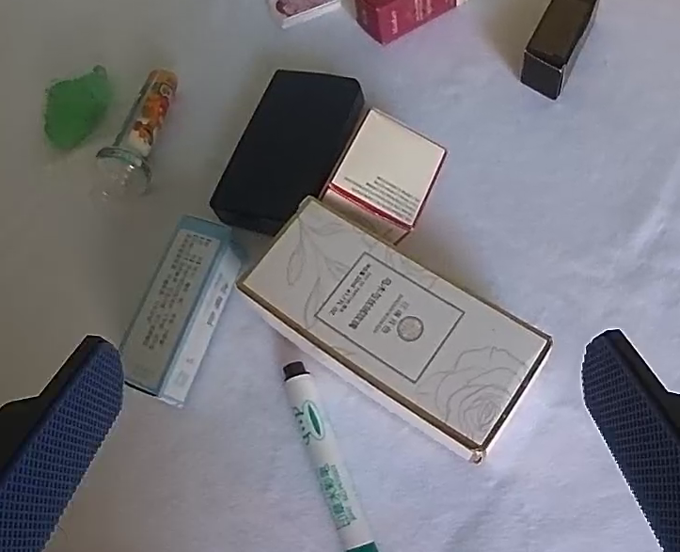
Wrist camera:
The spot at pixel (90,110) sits 12.7in from the camera.
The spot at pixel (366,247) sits 8.5in from the camera.
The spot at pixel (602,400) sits 4.1in from the camera.
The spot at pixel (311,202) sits 9.0in from the camera.
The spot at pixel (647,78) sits 11.1in from the camera.
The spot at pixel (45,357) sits 10.7in from the camera.
